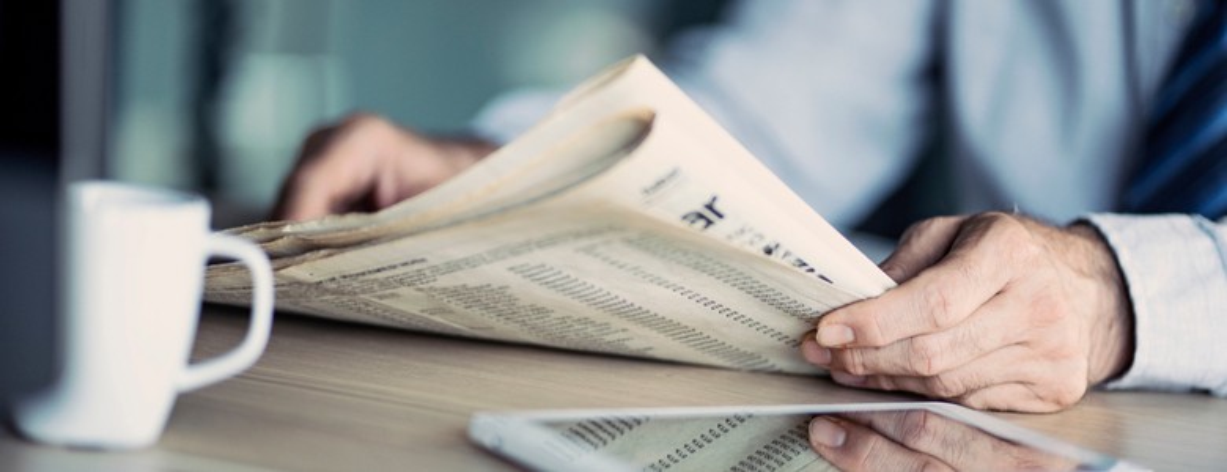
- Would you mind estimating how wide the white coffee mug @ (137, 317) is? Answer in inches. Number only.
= 4
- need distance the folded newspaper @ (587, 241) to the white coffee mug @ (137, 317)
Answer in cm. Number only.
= 21
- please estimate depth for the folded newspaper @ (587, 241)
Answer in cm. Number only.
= 88
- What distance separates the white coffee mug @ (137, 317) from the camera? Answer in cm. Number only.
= 77
